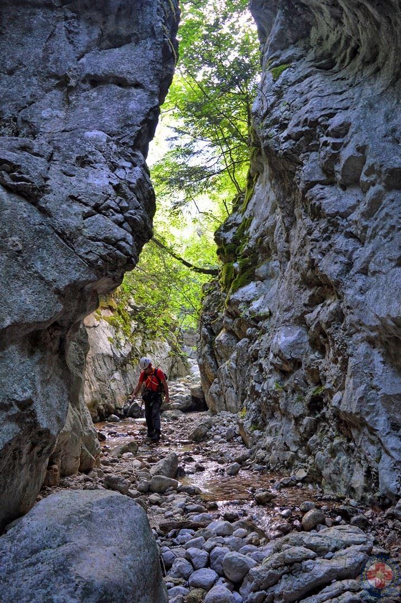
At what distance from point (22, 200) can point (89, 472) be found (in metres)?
4.69

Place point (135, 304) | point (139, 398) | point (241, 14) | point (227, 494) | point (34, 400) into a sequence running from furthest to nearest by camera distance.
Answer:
point (135, 304) > point (139, 398) > point (241, 14) > point (227, 494) > point (34, 400)

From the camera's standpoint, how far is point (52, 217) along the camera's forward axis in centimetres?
492

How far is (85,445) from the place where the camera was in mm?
7309

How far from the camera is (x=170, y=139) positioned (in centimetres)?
1456

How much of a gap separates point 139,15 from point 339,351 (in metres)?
6.53

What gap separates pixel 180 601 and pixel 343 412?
3.04 metres

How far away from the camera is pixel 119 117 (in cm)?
637

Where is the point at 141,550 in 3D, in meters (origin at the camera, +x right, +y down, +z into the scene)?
(-0.44, 1.86, 3.15)

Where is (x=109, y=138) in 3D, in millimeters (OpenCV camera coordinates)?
(-1320, -2353, 6113)

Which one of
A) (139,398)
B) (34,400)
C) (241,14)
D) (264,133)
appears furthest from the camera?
(139,398)

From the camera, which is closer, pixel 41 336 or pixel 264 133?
pixel 41 336

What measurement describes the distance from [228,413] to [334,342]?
240 inches

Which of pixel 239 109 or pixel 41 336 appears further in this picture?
pixel 239 109

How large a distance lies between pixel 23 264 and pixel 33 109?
9.72 feet

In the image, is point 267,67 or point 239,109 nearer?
point 267,67

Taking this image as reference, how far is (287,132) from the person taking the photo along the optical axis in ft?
24.7

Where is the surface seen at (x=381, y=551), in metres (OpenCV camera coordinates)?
(1.56, 2.15, 3.63)

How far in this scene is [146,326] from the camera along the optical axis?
19000 mm

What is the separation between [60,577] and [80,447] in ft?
14.3

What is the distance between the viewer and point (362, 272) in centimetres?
554

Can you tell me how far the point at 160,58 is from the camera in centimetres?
709

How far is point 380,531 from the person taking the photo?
4.21 meters
